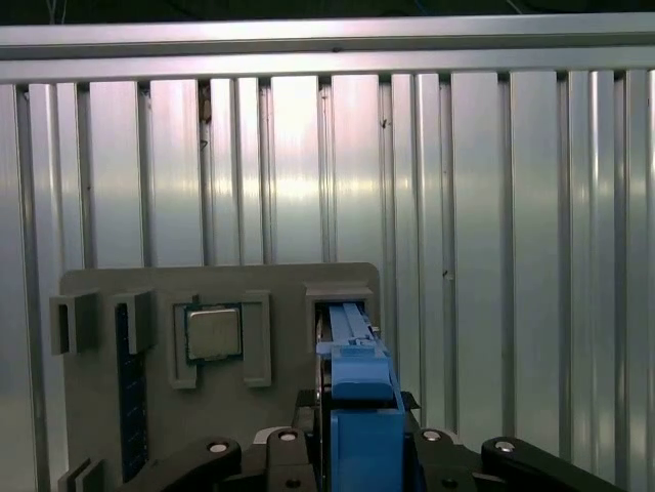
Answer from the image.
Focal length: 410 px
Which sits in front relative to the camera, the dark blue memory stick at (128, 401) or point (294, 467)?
Point (294, 467) is closest.
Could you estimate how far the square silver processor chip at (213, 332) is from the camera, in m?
Estimated at 0.254 m.
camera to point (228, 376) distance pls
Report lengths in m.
Close to 0.263 m.
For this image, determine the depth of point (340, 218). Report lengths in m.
Its depth is about 0.270 m.
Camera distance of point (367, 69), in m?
Roughly 0.266 m.
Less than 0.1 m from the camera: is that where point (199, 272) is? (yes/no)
No
